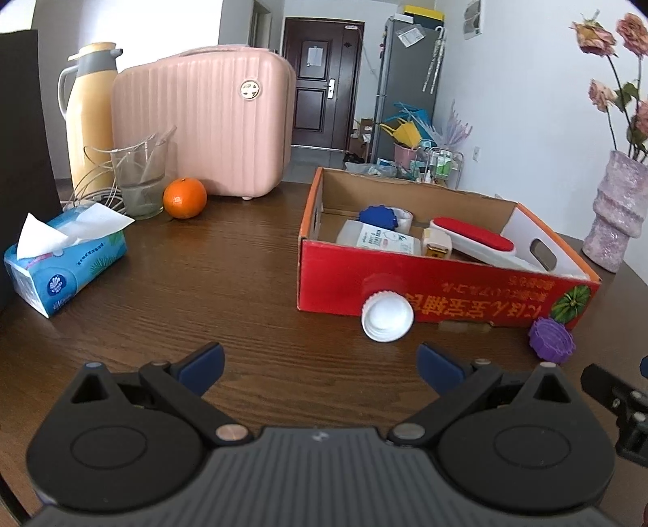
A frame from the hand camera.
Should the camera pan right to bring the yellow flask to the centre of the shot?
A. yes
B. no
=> B
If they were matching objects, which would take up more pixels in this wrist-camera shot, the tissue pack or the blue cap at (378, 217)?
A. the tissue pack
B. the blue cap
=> A
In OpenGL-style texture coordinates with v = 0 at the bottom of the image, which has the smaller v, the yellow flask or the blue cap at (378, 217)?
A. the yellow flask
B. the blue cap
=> B
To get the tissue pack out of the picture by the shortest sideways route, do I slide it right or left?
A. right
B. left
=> B
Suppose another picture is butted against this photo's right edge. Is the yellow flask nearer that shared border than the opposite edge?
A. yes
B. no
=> B
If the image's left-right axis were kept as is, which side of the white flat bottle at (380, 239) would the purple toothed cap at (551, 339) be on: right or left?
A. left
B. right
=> B
